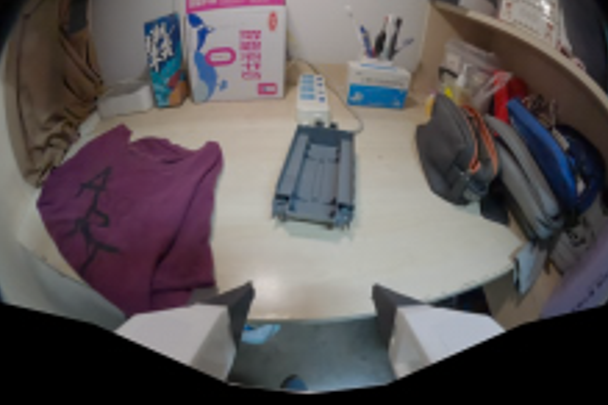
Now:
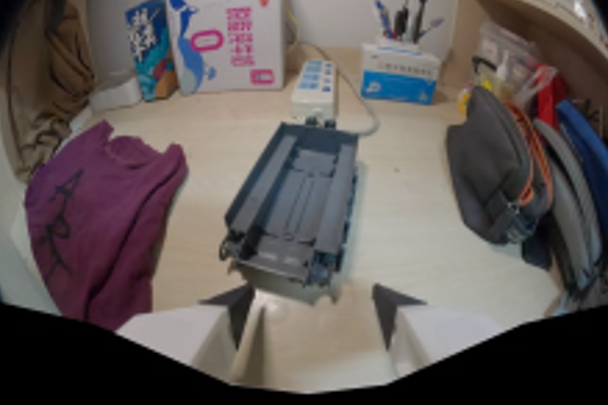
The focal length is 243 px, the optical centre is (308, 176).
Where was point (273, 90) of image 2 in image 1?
[276, 99]
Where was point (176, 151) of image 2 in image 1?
[214, 146]
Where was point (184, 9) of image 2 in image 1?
[201, 27]
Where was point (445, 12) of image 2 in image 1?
[416, 31]
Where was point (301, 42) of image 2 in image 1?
[296, 59]
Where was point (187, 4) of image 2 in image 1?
[204, 23]
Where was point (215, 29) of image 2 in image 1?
[228, 47]
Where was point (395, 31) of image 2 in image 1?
[374, 51]
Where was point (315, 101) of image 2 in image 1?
[314, 109]
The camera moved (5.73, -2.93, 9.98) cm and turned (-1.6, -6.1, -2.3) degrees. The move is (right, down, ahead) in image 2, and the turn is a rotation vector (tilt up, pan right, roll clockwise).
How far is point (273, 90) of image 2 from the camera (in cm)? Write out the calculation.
In image 1: (276, 99)
Lens distortion: small
Without the rotation = (276, 99) rotated by (1.6, 6.1, 2.3) degrees = (305, 91)
Parallax in x = 305 − 273 = 32 px
Pixels from centre = 305 − 308 = -3 px
Depth = (focal length × move right − pixels from centre × move ahead) ÷ parallax = (243 × 5.73 − (-3) × 9.98) ÷ 32 = (1392.39 − (-29.94)) ÷ 32 = 1422.33 ÷ 32 = 44.4 cm
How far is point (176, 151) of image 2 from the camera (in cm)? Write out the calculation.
In image 1: (214, 146)
Lens distortion: too large to triangulate
Depth by eye ≈ 26.4 cm
